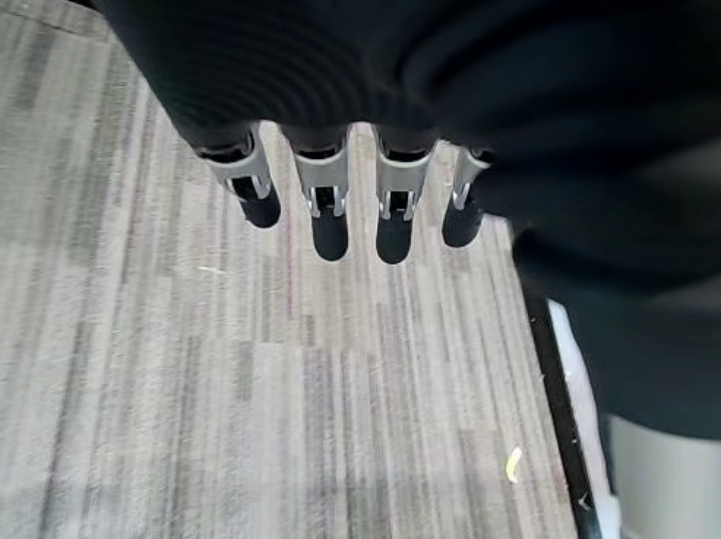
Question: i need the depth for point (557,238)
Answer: around 6.3 cm

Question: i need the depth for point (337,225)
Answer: around 17.8 cm

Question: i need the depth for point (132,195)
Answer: around 65.4 cm

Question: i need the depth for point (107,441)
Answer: around 51.5 cm

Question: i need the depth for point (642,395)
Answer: around 6.6 cm

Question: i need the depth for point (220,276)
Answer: around 65.7 cm

